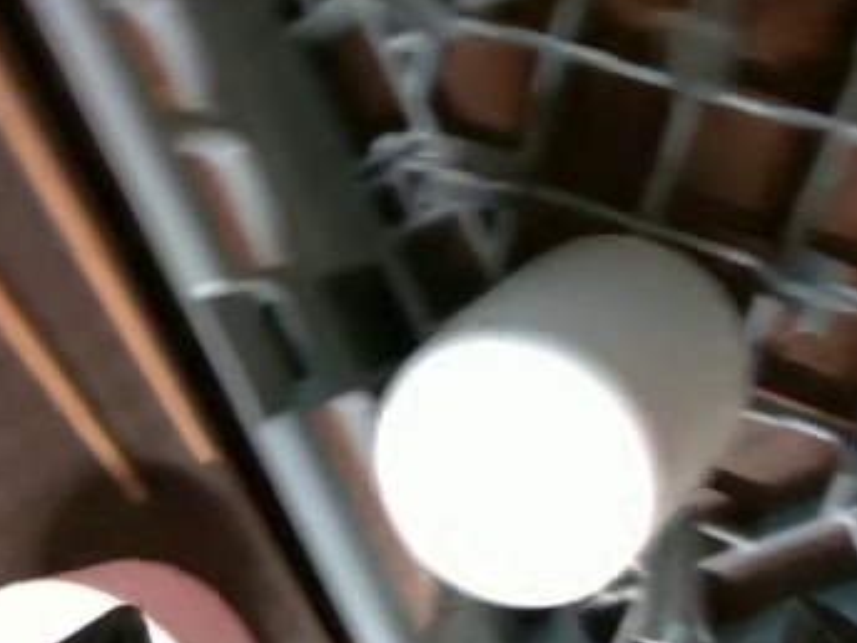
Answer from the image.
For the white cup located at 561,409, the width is 5.3 centimeters.
